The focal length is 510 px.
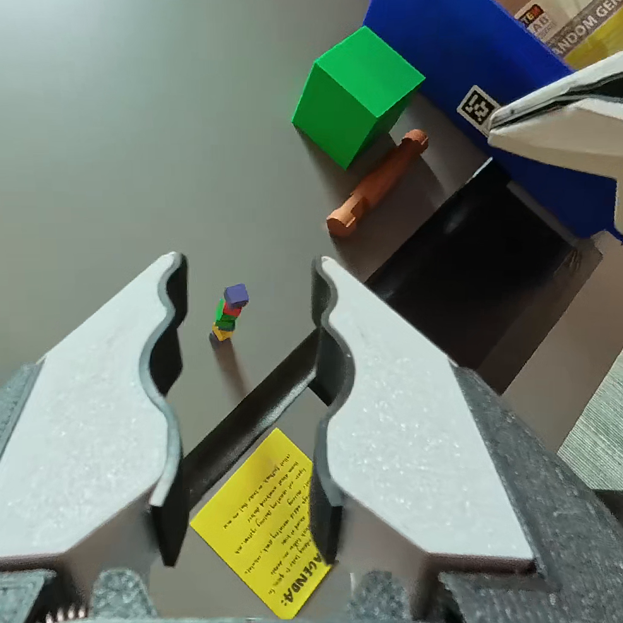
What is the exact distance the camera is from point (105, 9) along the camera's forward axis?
0.39 meters

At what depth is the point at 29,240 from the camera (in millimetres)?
310

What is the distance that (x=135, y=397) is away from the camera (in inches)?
3.30

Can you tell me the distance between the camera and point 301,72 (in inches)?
16.94

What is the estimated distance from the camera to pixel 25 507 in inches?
2.54

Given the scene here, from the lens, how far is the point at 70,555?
0.196 ft

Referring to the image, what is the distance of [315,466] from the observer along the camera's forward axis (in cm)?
7.7

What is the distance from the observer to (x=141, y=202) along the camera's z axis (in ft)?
1.13
